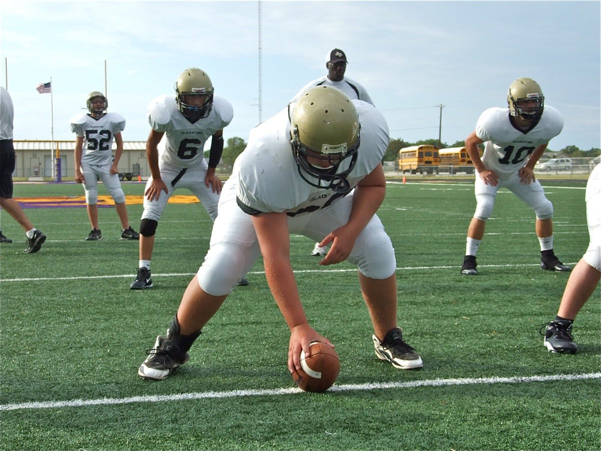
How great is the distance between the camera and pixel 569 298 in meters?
3.56

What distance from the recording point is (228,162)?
6066 cm

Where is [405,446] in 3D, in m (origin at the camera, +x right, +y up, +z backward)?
(0.40, -0.84, -2.34)

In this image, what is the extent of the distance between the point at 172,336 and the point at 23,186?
31.4m

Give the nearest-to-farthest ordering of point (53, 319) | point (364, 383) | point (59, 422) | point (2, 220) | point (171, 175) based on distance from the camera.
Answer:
point (59, 422), point (364, 383), point (53, 319), point (171, 175), point (2, 220)

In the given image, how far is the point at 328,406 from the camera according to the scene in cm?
271

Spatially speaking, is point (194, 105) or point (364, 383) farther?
point (194, 105)

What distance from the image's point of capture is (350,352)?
354 centimetres

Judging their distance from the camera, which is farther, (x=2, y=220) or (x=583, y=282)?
(x=2, y=220)

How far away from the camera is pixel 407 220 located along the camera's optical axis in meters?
11.5

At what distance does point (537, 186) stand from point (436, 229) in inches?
137

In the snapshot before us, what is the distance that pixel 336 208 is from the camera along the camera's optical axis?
310 centimetres

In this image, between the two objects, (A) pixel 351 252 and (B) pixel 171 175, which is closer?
(A) pixel 351 252

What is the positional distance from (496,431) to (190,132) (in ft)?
12.1

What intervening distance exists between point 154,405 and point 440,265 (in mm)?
4258

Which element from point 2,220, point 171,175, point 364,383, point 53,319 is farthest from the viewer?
point 2,220

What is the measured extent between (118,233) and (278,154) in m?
7.51

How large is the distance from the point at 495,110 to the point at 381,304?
11.1 ft

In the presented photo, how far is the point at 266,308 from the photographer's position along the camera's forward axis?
457cm

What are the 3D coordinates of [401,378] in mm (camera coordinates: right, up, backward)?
(508, -770, -3096)

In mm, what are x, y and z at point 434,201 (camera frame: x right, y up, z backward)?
(3713, 671, -16984)

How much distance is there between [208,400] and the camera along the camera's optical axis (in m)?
2.79

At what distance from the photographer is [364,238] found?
306 cm
